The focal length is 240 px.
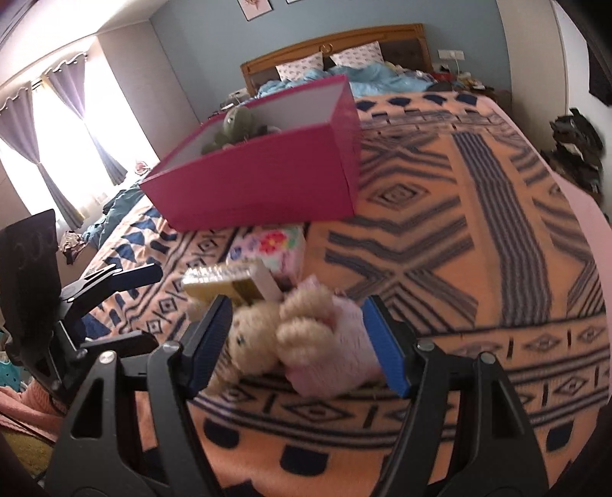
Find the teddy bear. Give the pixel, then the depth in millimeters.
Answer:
(267, 333), 127 millimeters

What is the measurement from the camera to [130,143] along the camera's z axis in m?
1.982

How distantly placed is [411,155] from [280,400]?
316 millimetres

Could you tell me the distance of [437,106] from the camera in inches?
13.98

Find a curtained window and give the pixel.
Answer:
(49, 126)

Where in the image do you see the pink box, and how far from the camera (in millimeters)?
(259, 180), 229 millimeters

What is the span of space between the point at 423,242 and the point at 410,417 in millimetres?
172

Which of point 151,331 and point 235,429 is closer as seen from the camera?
point 235,429

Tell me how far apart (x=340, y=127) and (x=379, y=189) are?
9.1 centimetres

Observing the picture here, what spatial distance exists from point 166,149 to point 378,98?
256.6cm

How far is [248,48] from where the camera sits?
1.775 metres

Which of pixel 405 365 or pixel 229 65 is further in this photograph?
pixel 229 65

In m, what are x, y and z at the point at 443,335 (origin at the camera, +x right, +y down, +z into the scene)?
(0.103, 0.067, 0.132)

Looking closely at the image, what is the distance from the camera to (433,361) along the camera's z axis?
6.2cm

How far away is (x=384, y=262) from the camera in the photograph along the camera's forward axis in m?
0.192

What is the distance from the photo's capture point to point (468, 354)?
113mm

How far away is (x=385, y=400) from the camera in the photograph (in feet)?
0.383

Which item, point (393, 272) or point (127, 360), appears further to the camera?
point (393, 272)

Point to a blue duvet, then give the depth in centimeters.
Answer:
[379, 77], 123.1 centimeters

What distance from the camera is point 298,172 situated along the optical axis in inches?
8.31

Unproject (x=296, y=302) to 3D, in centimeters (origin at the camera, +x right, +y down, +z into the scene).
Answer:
(0.0, 3.6, 13.2)
